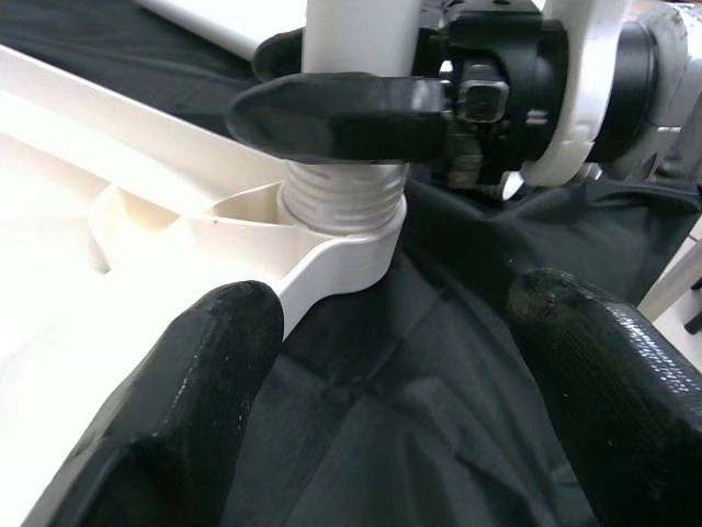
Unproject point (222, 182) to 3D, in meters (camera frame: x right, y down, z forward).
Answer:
(-0.059, -0.036, 0.197)

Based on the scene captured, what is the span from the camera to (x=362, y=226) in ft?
0.56

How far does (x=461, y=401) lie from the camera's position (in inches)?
6.69

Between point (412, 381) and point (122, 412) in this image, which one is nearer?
point (122, 412)

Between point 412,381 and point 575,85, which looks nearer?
point 575,85

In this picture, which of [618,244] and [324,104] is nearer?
[324,104]

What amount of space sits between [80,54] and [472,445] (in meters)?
0.33

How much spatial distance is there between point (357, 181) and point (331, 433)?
89mm

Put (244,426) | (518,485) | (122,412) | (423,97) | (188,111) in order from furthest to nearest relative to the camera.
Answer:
(188,111) > (518,485) > (423,97) > (244,426) > (122,412)

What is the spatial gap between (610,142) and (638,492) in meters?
0.11

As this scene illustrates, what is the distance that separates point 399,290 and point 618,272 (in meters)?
0.12

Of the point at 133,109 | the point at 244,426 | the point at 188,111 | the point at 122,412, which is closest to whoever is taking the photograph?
the point at 122,412

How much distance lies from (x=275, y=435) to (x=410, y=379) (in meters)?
0.06

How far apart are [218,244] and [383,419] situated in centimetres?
9.5

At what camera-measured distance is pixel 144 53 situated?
297 millimetres

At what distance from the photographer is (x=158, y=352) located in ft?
0.21

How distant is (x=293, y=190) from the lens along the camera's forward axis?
0.561ft

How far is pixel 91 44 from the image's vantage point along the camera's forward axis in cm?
29.9

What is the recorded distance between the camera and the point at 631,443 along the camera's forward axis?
0.202 ft

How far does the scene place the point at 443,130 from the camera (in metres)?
0.12

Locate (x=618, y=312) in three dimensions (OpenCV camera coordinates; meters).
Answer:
(0.042, 0.008, 0.070)

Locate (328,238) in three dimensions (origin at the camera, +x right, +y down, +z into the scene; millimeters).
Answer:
(-10, -10, 170)

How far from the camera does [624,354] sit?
65 mm
